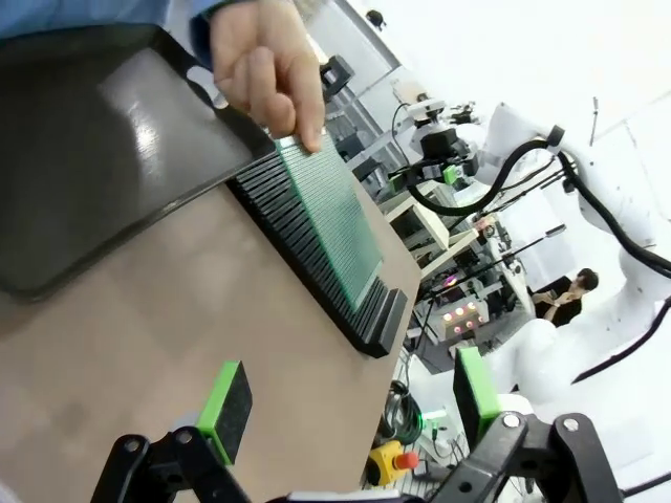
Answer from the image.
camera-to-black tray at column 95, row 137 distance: 33.1 cm
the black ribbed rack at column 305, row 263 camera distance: 60.5 cm
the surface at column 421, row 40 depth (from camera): 333.1 cm
